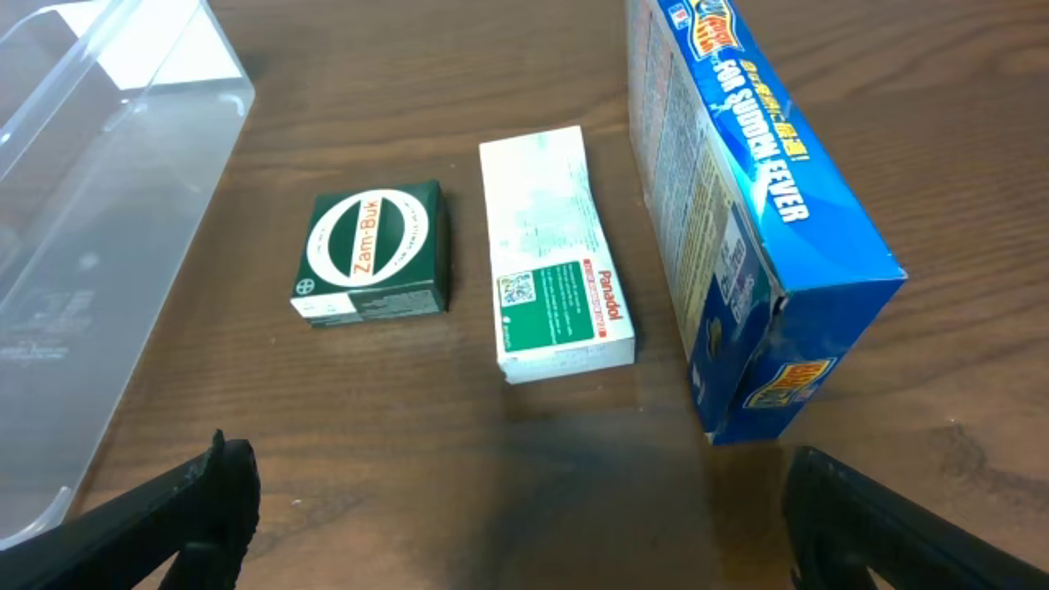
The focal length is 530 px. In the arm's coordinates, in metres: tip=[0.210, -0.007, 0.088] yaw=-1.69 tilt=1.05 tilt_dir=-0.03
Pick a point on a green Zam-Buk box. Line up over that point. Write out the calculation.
Green Zam-Buk box: pixel (377, 248)
Going straight down, the gripper lands at: (564, 571)
Offset right in the image ≈ -0.075 m
Offset up in the image ≈ 0.123 m
Image right, in the arm's axes = (cos(yaw), sin(yaw)) = (cos(-1.69), sin(-1.69)) = (-0.119, -0.993)
Image up, in the arm's axes = (-sin(yaw), cos(yaw)) = (0.993, -0.119)
Move = offset right · image right + offset up · image up = -0.075 · (-0.119, -0.993) + 0.123 · (0.993, -0.119) = (0.131, 0.060) m
Goal = tip + move = (0.210, -0.007) + (0.131, 0.060) = (0.341, 0.053) m
Length of the move = √(0.131² + 0.060²) = 0.144 m
Lined up before the move (within 0.02 m)? 0.144 ≥ 0.02, so no
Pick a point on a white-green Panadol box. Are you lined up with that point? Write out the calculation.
White-green Panadol box: pixel (558, 254)
Going straight down, the gripper lands at: (564, 571)
Offset right in the image ≈ 0.004 m
Offset up in the image ≈ 0.110 m
Image right, in the arm's axes = (cos(yaw), sin(yaw)) = (cos(-1.69), sin(-1.69)) = (-0.119, -0.993)
Image up, in the arm's axes = (-sin(yaw), cos(yaw)) = (0.993, -0.119)
Move = offset right · image right + offset up · image up = 0.004 · (-0.119, -0.993) + 0.110 · (0.993, -0.119) = (0.109, -0.017) m
Goal = tip + move = (0.210, -0.007) + (0.109, -0.017) = (0.319, -0.024) m
Length of the move = √(0.109² + (-0.017)²) = 0.110 m
Lined up (within 0.02 m)? 0.110 ≥ 0.02, so no
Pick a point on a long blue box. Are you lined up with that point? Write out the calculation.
Long blue box: pixel (746, 195)
Going straight down, the gripper lands at: (564, 571)
Offset right in the image ≈ 0.053 m
Offset up in the image ≈ 0.064 m
Image right, in the arm's axes = (cos(yaw), sin(yaw)) = (cos(-1.69), sin(-1.69)) = (-0.119, -0.993)
Image up, in the arm's axes = (-sin(yaw), cos(yaw)) = (0.993, -0.119)
Move = offset right · image right + offset up · image up = 0.053 · (-0.119, -0.993) + 0.064 · (0.993, -0.119) = (0.057, -0.060) m
Goal = tip + move = (0.210, -0.007) + (0.057, -0.060) = (0.267, -0.067) m
Length of the move = √(0.057² + (-0.060)²) = 0.083 m
Lined up (within 0.02 m)? 0.083 ≥ 0.02, so no
